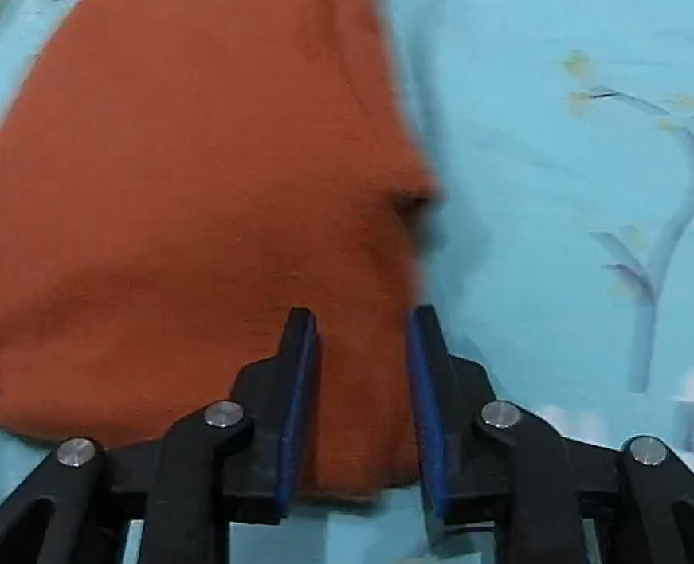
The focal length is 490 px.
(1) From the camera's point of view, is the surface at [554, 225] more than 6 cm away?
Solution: yep
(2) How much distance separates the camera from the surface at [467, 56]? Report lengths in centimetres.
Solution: approx. 18.1 cm
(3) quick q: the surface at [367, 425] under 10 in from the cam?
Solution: yep
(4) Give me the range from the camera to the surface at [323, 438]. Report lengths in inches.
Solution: approx. 4.2 in
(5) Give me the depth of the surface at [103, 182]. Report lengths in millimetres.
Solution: approx. 168 mm
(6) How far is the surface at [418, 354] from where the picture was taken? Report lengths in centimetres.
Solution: approx. 10.4 cm
